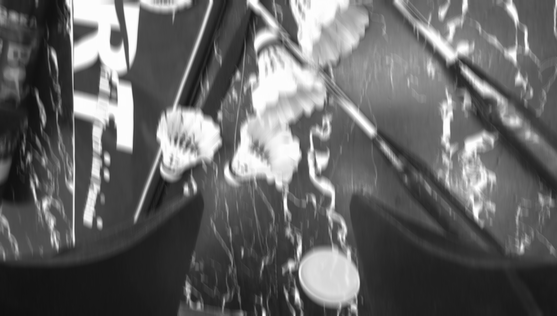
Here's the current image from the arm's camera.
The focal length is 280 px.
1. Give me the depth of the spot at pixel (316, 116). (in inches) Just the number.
11.1
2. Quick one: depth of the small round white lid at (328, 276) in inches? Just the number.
12.3
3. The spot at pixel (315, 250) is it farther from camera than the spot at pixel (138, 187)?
No
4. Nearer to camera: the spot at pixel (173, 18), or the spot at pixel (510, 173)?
spot at pixel (510, 173)
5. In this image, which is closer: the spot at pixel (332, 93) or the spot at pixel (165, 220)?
spot at pixel (165, 220)
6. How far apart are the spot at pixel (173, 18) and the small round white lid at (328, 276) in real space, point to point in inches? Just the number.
12.9
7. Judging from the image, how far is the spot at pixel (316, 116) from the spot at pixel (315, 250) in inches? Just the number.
5.6
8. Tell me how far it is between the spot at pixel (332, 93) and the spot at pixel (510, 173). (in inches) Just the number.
6.5
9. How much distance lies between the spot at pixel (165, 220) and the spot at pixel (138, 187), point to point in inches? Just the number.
11.8
